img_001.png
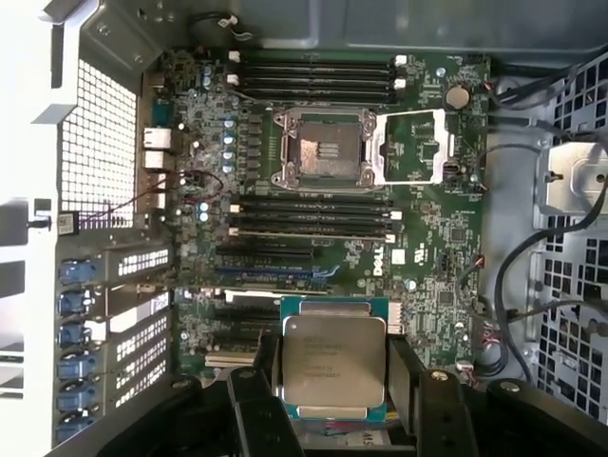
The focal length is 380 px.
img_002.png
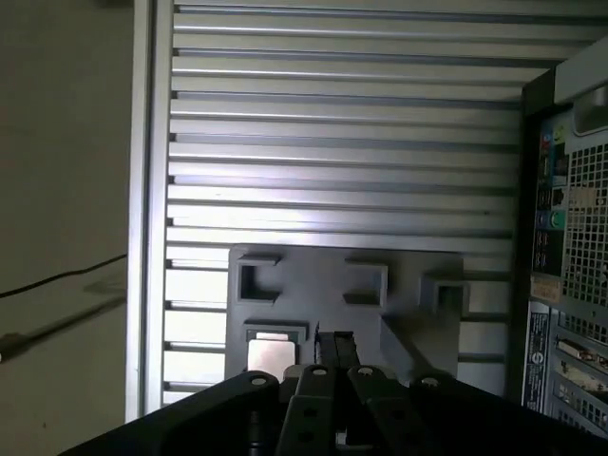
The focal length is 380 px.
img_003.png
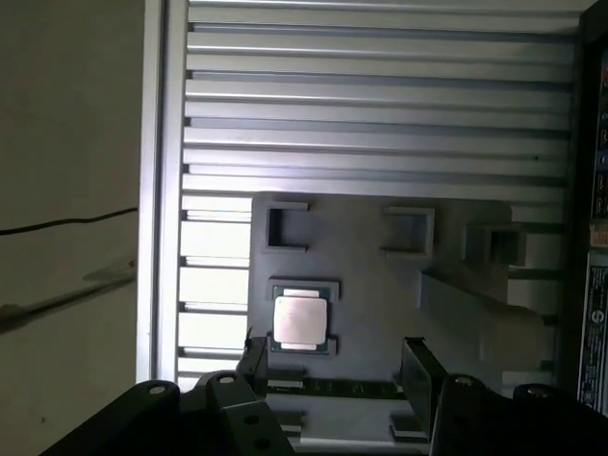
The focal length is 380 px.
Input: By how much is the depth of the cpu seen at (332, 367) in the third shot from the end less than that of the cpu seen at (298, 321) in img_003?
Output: 14.8 centimetres
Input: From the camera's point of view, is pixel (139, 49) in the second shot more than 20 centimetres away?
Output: yep
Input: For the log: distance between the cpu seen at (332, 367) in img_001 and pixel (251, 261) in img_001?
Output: 20.7 centimetres
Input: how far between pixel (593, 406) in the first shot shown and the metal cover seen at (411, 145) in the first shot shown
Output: 24.9 centimetres
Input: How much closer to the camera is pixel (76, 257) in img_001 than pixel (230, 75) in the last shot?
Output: 8.3 centimetres
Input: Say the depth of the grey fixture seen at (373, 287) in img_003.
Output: 31.8 centimetres
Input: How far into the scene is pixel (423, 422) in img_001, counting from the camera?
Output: 8.6 centimetres
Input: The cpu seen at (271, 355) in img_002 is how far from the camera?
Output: 33.6 centimetres
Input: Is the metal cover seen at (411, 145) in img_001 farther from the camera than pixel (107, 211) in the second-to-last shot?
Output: nope
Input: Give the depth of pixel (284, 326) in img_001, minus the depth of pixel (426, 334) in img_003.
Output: -16.1 centimetres
